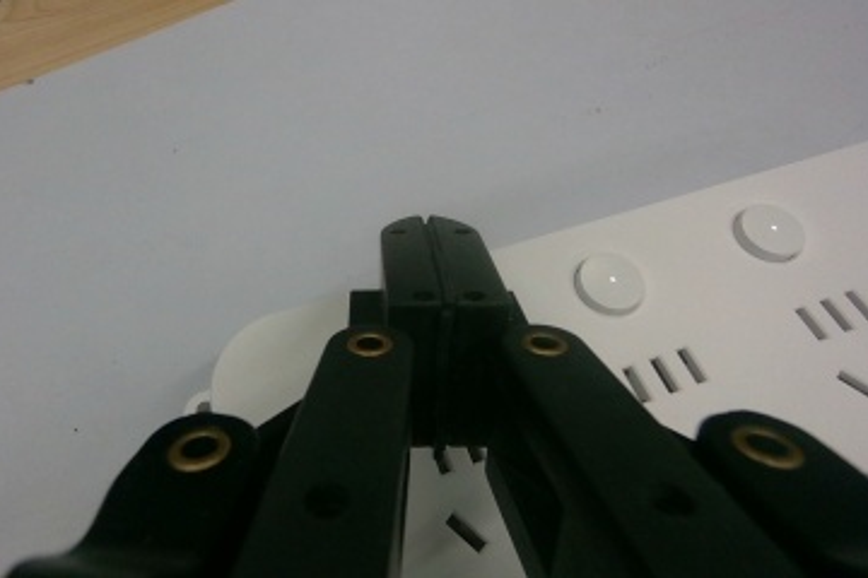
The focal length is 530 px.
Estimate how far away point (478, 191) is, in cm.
17.4
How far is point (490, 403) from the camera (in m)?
0.083
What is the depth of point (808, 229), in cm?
12.4
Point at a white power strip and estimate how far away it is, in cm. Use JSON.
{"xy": [724, 290], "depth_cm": 11.6}
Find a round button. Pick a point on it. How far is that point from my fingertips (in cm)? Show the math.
Where the fingertips would meet: pixel (435, 298), depth ≈ 11.2 cm
Round button: pixel (611, 282), depth ≈ 11.5 cm
Ahead = object depth − fingertip depth = 11.5 − 11.2 = 0.3 cm
Right of the fingertips ≈ 3.9 cm
Down from the fingertips ≈ -0.3 cm
Total distance = √(ahead² + right² + down²) = √(0.3² + 3.9² + (-0.3)²) = 3.9 cm
